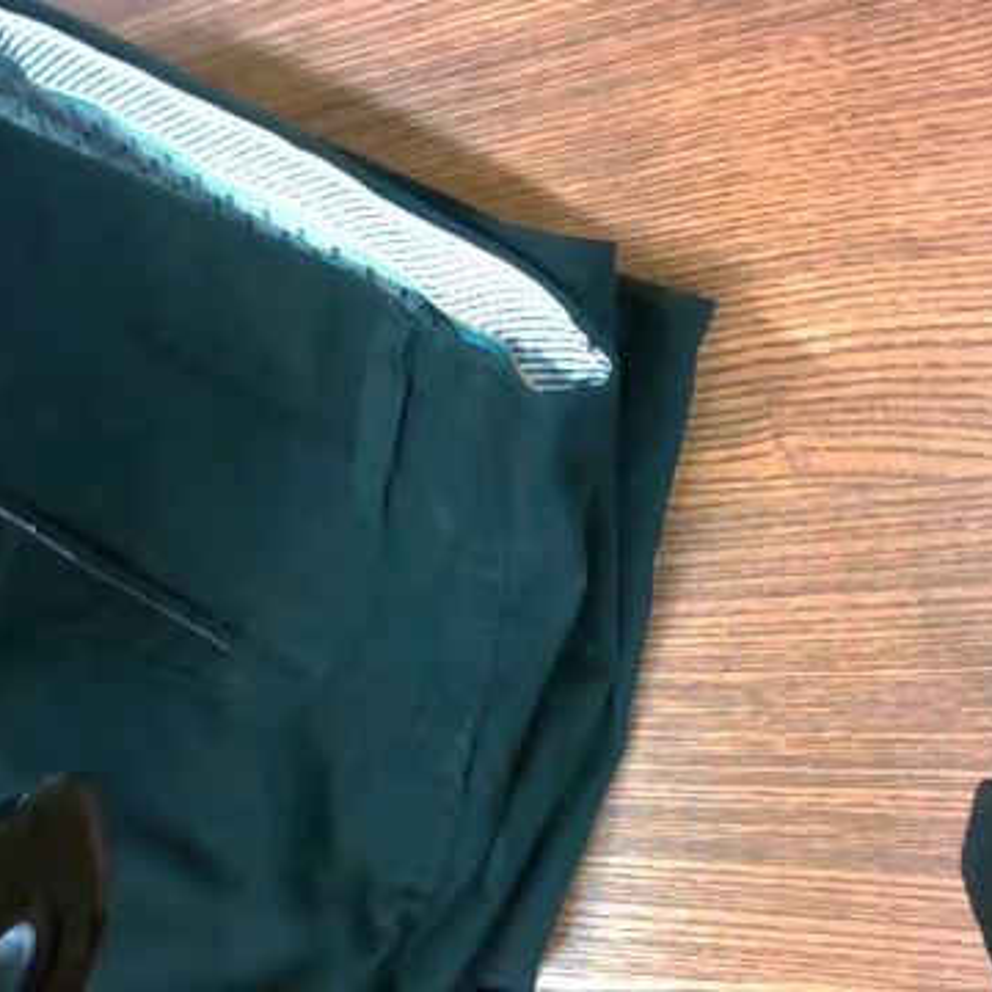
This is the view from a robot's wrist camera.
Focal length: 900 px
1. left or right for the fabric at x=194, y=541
Left
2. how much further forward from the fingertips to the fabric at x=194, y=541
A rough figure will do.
Around 150 mm
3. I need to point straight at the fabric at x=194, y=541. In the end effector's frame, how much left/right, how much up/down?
Left by 103 mm / down by 46 mm
